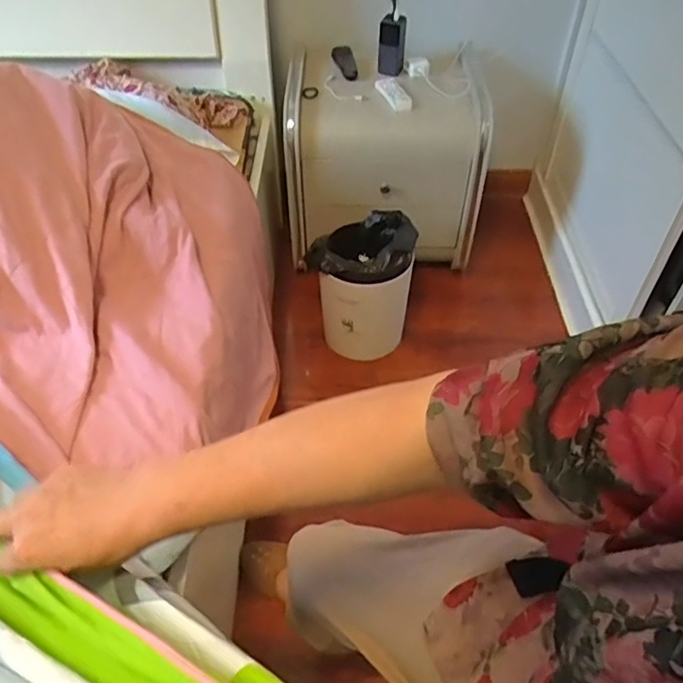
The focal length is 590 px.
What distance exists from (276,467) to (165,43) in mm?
1615

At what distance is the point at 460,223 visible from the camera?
1.603 metres

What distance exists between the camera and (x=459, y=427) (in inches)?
12.92

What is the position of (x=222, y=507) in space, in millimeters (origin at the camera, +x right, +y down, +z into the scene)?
(-77, 108, 383)

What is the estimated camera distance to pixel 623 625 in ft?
0.871

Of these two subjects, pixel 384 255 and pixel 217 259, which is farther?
pixel 384 255

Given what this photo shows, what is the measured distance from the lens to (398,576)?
1.910 feet

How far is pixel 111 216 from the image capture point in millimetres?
1014

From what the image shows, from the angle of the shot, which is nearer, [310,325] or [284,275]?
[310,325]

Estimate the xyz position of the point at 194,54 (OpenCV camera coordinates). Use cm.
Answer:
(-39.4, -76.9, 158.1)

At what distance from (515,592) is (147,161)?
0.991 meters

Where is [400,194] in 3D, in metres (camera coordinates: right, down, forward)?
(0.150, -0.371, 1.491)

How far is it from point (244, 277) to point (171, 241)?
144 mm

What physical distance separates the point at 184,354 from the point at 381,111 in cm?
89.2

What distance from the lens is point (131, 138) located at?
1126mm

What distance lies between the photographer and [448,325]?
147.9 cm

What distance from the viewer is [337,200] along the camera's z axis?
150.1cm

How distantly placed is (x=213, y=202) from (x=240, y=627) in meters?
0.800

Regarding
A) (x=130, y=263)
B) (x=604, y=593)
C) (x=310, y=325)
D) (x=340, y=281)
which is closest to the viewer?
(x=604, y=593)

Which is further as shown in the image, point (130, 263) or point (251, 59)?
point (251, 59)

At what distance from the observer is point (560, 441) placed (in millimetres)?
286

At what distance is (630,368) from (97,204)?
37.57 inches

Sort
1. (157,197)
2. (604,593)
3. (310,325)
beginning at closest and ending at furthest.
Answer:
1. (604,593)
2. (157,197)
3. (310,325)
